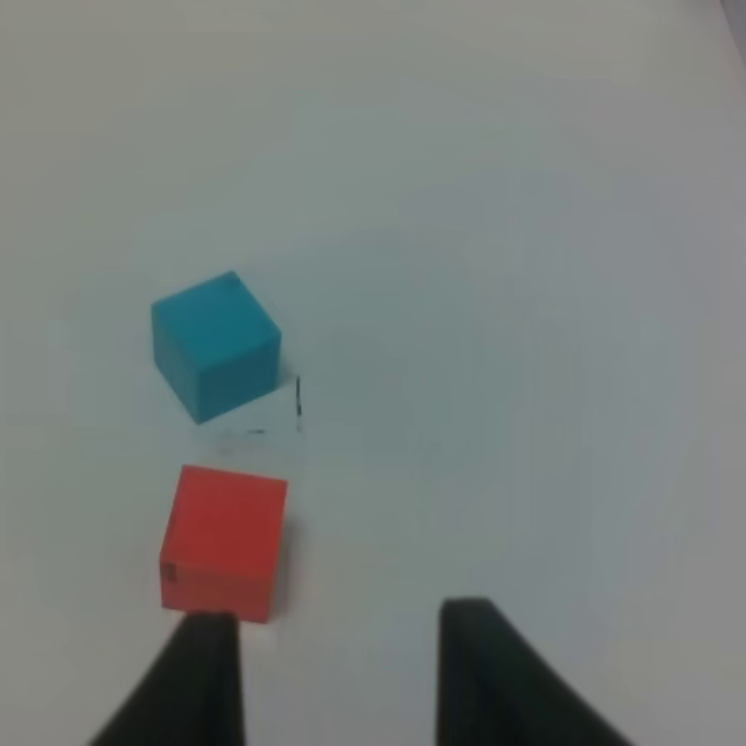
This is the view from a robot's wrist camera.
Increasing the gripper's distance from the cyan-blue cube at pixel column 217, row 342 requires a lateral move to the right.
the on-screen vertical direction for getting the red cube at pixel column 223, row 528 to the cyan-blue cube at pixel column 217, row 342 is up
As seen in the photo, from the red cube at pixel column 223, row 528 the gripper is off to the right.
